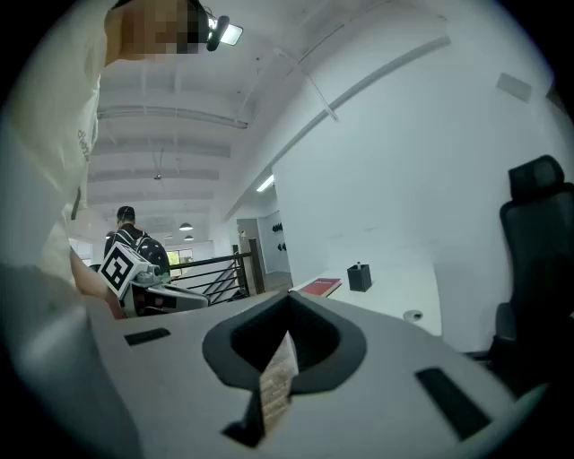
**Question:** how far apart the point at (352, 274) and the point at (186, 142)
Use cm. Round it.
**Answer:** approx. 377 cm

**Question:** is the pen holder further away than 40 cm from cam
**Answer:** yes

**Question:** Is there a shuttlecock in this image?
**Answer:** no

